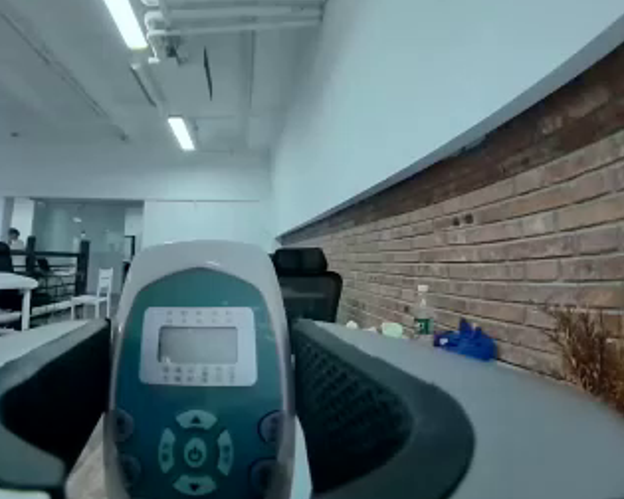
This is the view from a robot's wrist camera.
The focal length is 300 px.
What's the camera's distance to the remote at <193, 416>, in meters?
0.081 meters from the camera.

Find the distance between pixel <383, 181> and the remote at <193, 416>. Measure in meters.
Looks like 1.425 meters.

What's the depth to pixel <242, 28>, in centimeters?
Somewhere near 175.5 centimeters.

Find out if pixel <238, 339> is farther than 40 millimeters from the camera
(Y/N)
Y

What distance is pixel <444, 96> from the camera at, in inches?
Depth: 35.3 inches.

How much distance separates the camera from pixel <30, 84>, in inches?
Depth: 83.1 inches.

